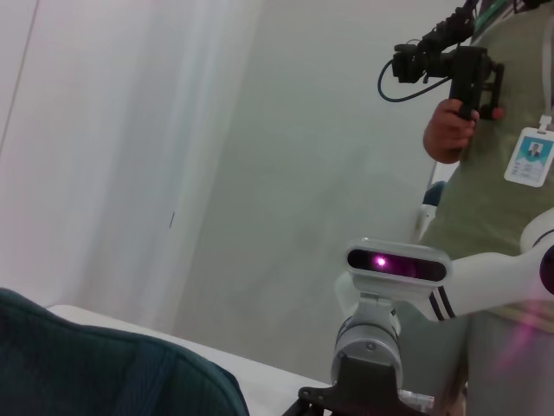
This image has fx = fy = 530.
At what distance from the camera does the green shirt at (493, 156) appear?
35 in
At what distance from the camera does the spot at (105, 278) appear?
40 in
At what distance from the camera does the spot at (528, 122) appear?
34 in
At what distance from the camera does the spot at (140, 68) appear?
35 in
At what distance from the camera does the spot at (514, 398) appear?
32 in
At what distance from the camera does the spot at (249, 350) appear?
66 in
